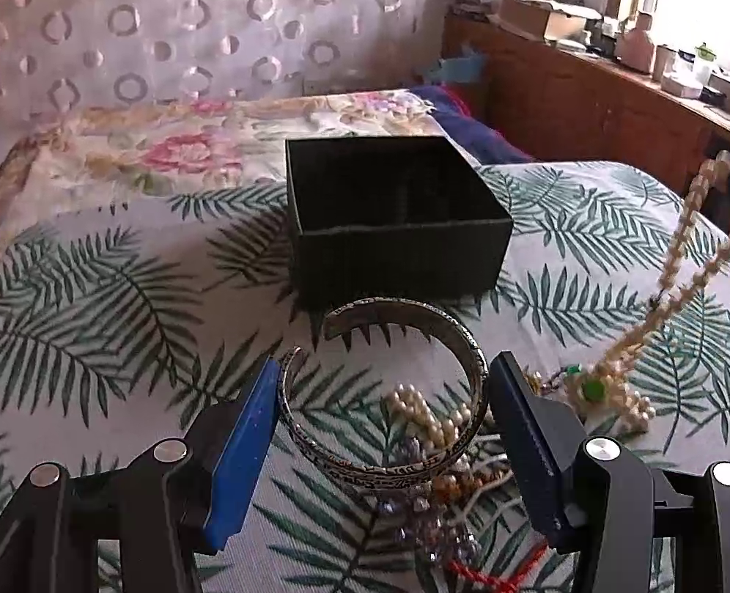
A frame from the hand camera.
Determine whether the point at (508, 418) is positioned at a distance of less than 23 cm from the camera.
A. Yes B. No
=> A
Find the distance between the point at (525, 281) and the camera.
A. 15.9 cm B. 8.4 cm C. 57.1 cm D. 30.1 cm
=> D
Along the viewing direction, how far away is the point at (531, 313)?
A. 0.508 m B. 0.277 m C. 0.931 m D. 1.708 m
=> B
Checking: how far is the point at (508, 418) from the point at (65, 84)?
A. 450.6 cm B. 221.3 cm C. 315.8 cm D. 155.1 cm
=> B
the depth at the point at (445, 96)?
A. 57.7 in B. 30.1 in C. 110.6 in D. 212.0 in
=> A
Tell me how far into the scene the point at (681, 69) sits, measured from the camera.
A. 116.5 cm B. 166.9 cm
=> A
